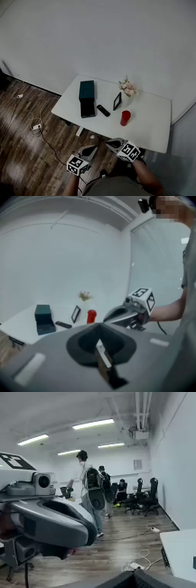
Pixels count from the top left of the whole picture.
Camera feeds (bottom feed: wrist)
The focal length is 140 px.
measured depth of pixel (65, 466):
19 ft.
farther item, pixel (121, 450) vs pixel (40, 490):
Pixel (121, 450).
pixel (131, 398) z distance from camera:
10 ft.
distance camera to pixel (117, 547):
7 ft.
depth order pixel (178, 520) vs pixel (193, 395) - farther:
Pixel (178, 520).
